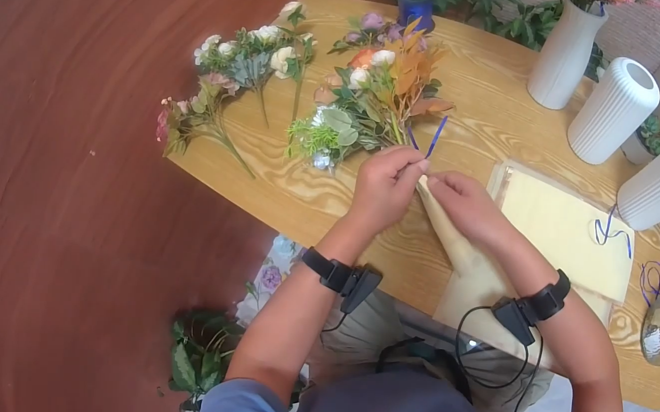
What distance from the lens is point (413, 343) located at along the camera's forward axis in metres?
0.62

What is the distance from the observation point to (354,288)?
0.40 meters

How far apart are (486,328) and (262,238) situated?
38.58 inches

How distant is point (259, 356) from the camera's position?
323mm

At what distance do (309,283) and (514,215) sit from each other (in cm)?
31.9

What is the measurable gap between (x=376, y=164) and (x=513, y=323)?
25.8cm

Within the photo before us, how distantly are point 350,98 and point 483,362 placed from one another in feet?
1.73

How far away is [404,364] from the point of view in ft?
1.63

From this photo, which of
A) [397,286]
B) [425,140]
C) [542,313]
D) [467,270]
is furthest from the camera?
[425,140]

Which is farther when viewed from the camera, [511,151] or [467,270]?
[511,151]

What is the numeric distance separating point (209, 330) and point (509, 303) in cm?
108.0

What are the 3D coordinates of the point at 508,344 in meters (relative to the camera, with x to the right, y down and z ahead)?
(0.245, 0.197, 0.348)

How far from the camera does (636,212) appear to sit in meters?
0.32

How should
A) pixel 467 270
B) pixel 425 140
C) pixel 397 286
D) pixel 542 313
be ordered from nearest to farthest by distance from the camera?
pixel 542 313
pixel 467 270
pixel 397 286
pixel 425 140

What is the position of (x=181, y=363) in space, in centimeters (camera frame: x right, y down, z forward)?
(-51.2, 50.6, 83.6)

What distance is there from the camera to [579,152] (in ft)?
1.32

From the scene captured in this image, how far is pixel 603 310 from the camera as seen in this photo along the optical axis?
1.023 feet

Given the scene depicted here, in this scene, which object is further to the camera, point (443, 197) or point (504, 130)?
point (504, 130)

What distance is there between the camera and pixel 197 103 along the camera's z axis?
0.63 m

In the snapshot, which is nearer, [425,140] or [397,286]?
[397,286]

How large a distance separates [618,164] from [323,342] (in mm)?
675

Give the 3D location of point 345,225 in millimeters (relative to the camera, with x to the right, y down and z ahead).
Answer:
(20, 25, 383)

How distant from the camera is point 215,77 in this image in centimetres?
57.3
